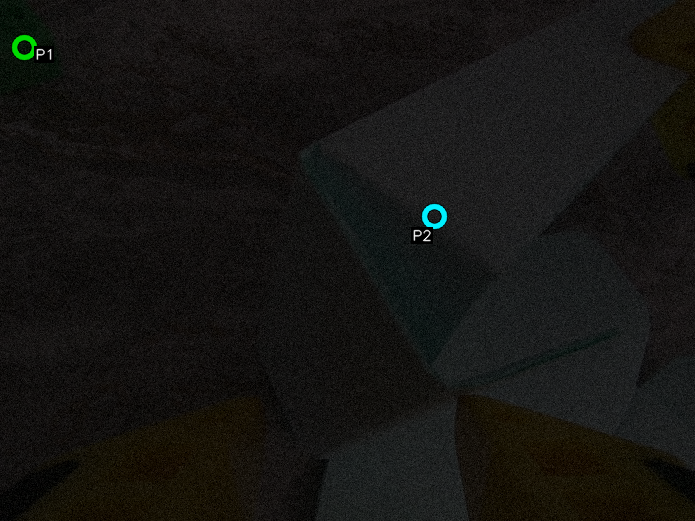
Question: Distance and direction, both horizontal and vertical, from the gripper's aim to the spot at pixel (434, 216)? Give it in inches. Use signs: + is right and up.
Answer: [0.4, 2.0]

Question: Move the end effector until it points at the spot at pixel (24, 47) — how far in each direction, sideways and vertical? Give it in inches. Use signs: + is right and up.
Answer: [-4.4, 3.0]

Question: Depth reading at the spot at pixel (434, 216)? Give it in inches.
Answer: 2.5

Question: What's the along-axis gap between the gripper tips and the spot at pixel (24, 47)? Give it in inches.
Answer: 3.5

